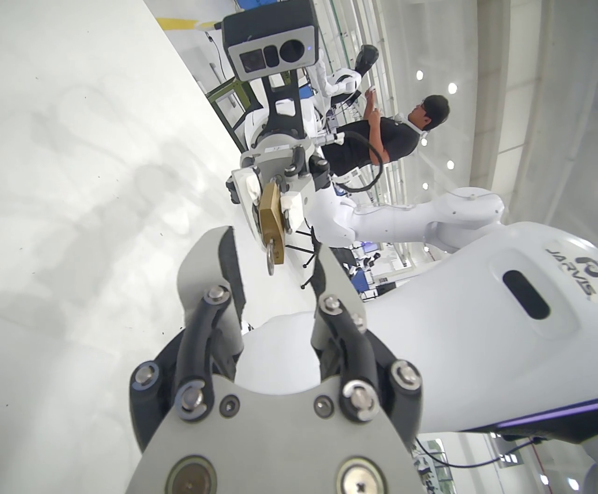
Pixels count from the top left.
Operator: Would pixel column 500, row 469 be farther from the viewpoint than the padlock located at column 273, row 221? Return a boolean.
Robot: True
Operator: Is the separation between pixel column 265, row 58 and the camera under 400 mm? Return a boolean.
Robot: True
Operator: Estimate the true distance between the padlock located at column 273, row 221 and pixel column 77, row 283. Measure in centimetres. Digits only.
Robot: 18.2
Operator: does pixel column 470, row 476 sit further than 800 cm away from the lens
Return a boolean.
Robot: False
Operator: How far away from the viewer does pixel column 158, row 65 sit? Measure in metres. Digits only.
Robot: 0.392
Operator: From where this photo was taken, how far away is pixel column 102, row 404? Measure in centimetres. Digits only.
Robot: 16.9
